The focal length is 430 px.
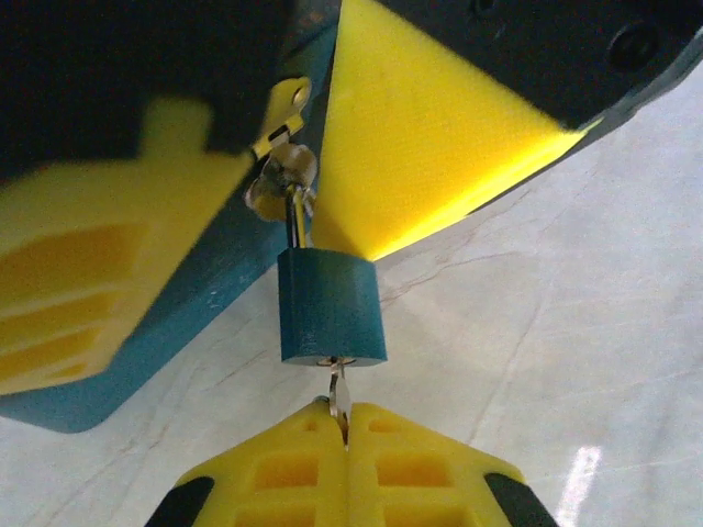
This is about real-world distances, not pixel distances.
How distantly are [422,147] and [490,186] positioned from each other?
0.047ft

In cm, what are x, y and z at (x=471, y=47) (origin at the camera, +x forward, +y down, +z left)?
(6.9, -3.5, -2.0)

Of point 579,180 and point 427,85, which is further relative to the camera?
point 579,180

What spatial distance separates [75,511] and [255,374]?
56 mm

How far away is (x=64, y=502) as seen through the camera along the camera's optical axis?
4.38 inches

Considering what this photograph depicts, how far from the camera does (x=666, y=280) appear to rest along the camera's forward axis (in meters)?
0.15

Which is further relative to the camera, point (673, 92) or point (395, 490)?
point (673, 92)

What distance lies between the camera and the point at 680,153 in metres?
0.18

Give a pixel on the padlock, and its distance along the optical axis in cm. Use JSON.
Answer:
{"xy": [332, 309], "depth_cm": 8.9}

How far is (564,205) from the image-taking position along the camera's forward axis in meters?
0.16

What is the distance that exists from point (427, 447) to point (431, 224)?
4.2 centimetres

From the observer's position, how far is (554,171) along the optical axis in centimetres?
17.2

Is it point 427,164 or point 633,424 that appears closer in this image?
point 427,164

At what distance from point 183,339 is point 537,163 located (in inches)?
4.19

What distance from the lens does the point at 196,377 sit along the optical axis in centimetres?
12.8

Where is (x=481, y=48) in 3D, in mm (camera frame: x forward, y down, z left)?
(68, -34, -22)

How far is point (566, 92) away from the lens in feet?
0.21

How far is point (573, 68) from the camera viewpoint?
62 mm

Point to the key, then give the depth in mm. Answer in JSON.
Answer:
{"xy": [338, 396], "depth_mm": 90}
